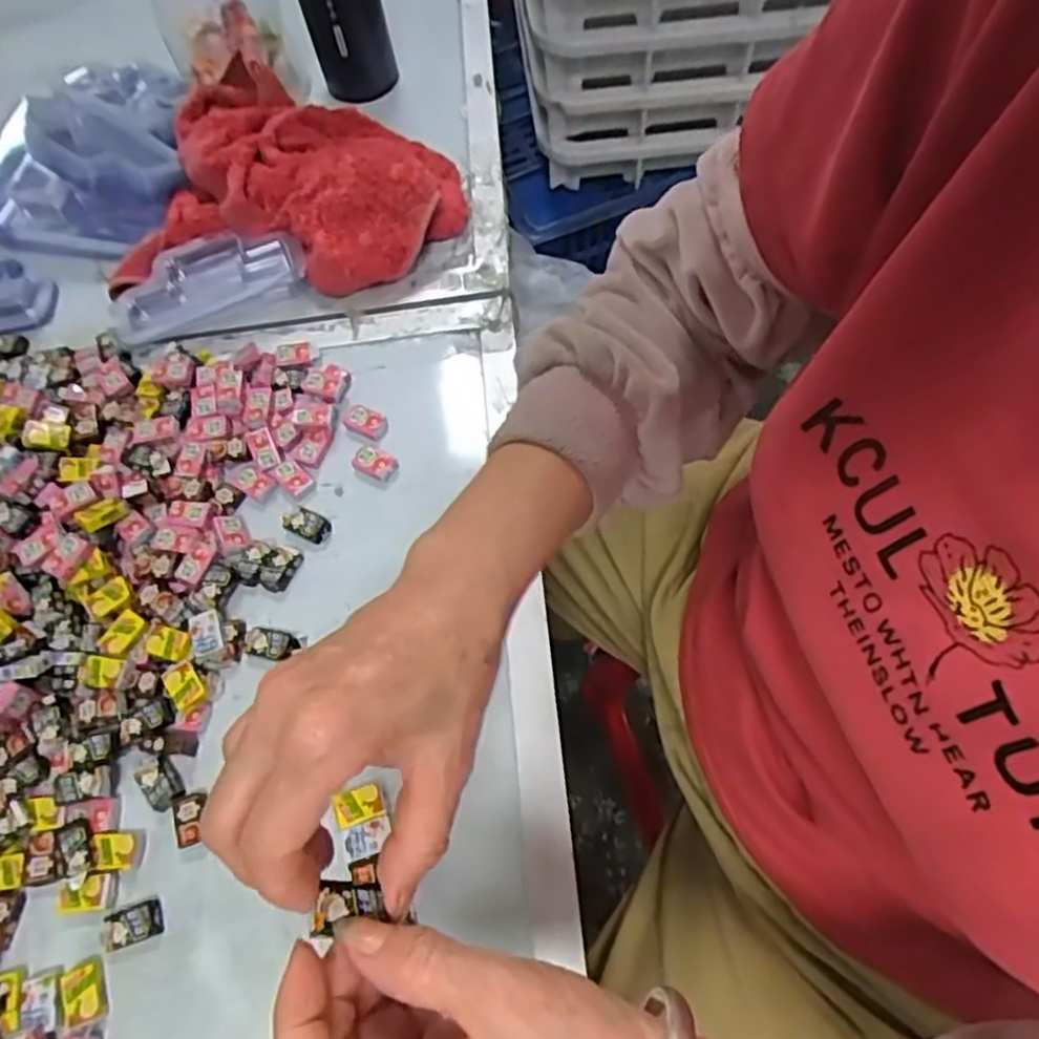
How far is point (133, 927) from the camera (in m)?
0.371
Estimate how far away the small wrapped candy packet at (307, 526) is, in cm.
46.6
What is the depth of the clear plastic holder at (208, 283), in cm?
53.9
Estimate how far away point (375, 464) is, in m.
0.475
